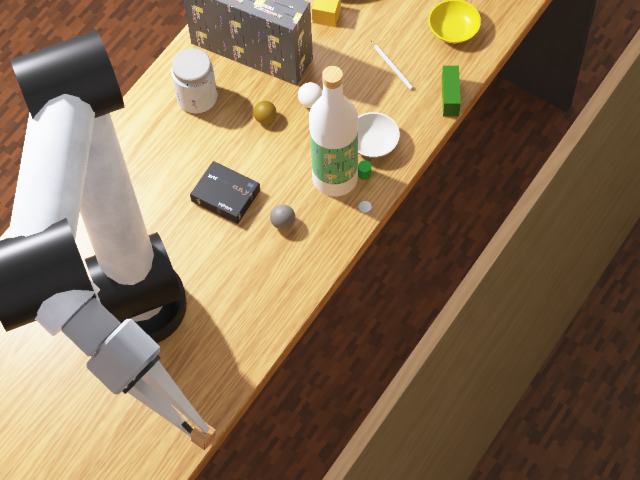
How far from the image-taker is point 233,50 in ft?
8.110

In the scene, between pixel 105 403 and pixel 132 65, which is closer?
pixel 105 403

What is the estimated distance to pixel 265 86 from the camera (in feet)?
8.120

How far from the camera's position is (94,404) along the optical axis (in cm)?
220.8

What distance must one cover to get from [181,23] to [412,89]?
1025 millimetres

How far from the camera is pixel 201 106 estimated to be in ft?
7.971

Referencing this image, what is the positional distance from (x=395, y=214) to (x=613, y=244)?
0.473 m

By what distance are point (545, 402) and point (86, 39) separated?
4.590ft

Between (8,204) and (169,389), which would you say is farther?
(8,204)

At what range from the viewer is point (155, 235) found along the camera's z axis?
2181 millimetres

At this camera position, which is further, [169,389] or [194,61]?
[194,61]

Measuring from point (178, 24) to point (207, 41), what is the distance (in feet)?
2.855

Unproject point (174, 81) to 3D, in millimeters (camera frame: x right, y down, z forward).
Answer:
(-243, -265, 2389)

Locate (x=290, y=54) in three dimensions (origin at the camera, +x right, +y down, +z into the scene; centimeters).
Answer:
(-4.9, -31.1, 239.7)

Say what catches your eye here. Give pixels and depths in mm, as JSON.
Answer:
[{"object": "bowl", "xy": [376, 135], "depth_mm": 2419}, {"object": "ball", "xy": [309, 94], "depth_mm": 2417}]

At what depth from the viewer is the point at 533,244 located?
2.038m

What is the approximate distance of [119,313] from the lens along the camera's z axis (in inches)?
84.91

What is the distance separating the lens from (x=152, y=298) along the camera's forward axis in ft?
7.091
